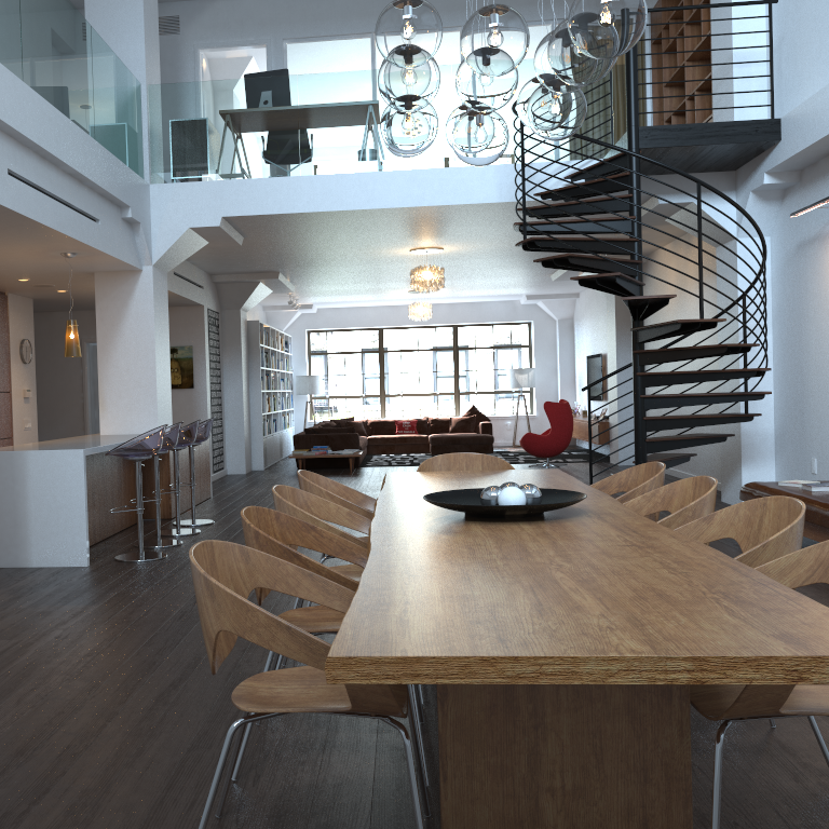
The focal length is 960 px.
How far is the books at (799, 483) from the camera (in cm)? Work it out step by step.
Endpoints: (778, 483), (820, 483)
Real span ≈ 30.0 cm
Apparent span = 820 - 778 = 42 px
Distance from the camera = focal length × real span / apparent span = 960 × 30.0 / 42 = 685.7 cm
